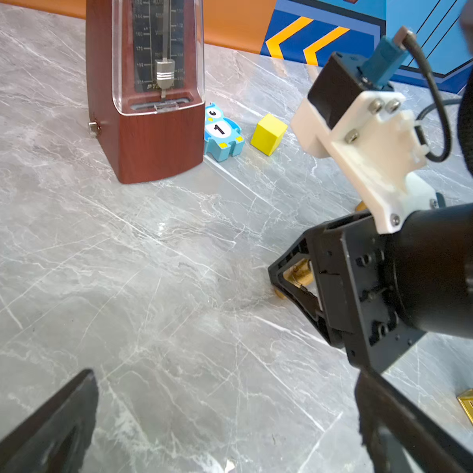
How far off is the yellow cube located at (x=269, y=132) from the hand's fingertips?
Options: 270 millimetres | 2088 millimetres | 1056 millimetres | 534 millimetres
270 millimetres
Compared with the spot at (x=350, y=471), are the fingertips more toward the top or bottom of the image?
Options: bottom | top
top
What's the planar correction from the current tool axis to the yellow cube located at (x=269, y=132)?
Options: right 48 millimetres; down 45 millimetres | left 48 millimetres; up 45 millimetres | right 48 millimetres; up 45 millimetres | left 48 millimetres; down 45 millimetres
right 48 millimetres; up 45 millimetres
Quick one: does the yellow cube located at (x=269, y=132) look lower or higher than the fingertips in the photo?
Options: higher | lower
higher
